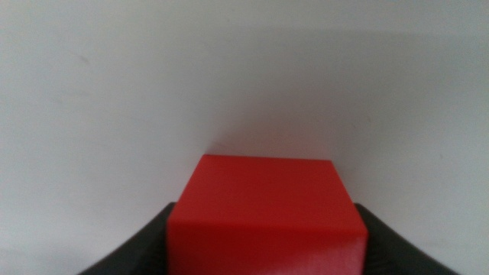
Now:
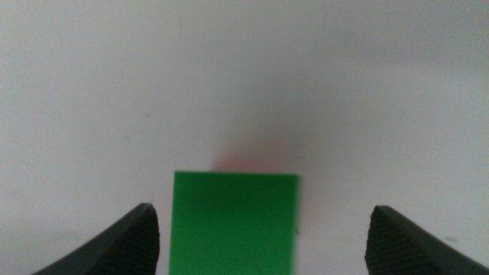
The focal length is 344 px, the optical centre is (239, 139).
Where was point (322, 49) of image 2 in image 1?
out of view
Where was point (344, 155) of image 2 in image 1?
[463, 95]
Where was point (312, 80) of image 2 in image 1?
out of view
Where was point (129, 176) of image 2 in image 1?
[65, 158]
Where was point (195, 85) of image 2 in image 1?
out of view
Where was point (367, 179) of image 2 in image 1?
out of view
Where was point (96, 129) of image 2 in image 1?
out of view
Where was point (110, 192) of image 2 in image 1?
[42, 186]
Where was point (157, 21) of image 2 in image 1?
out of view
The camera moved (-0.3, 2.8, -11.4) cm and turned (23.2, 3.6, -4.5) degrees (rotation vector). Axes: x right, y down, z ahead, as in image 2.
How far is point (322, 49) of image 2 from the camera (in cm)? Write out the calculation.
In image 1: out of view, so can't triangulate
Depth by eye ~ 23.5 cm
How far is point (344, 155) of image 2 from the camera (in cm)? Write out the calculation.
In image 1: (463, 95)
Lens distortion: small
With the camera's turn undone = (463, 95) rotated by (-23.2, -3.6, 4.5) degrees = (439, 253)
Parallax in y = 253 - 155 = 98 px
Pixels from centre = 253 - 139 = 114 px
Depth = (focal length * move down - pixels from centre * move ahead) / parallax = (344 * 2.8 - 114 * (-11.4)) / 98 = (963.2 - (-1299.6)) / 98 = 2262.8 / 98 = 23.1 cm
